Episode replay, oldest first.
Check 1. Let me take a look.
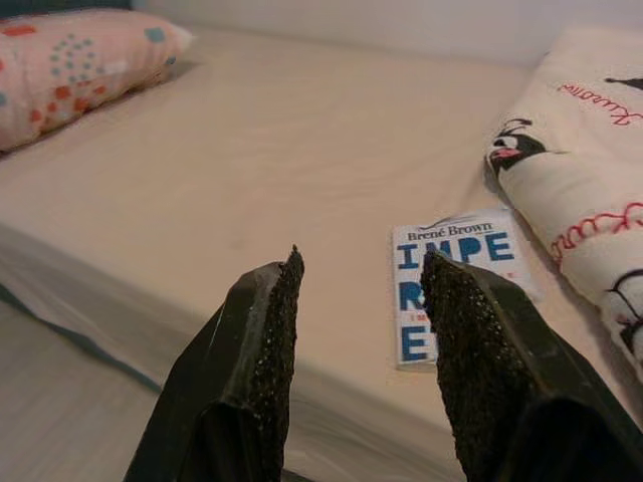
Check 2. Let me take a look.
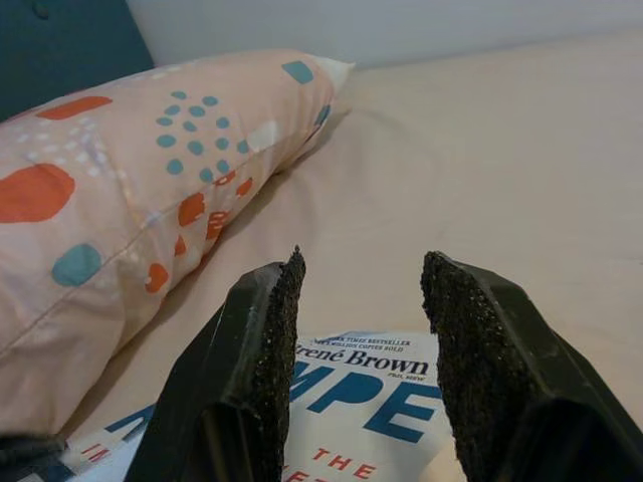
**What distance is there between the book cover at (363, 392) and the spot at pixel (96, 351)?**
203 millimetres

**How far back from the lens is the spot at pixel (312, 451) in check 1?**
Somewhere near 485 millimetres.

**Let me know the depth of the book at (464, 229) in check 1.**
About 488 millimetres.

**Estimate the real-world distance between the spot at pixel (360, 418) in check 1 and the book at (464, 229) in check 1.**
My estimate is 247 millimetres.

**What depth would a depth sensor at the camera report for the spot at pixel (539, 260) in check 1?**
Looks like 469 millimetres.

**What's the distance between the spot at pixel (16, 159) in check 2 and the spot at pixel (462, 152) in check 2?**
About 422 millimetres.

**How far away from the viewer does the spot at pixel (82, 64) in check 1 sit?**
I'd say 800 millimetres.

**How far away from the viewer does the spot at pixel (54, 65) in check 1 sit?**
Somewhere near 770 millimetres.

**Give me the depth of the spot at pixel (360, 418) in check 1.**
Close to 389 millimetres.

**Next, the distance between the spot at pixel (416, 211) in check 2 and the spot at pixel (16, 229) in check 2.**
~319 millimetres

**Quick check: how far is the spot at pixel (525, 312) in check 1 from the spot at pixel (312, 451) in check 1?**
481 millimetres

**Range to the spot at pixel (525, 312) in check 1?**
About 71 millimetres from the camera.

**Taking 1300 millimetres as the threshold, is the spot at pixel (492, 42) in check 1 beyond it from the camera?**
No.

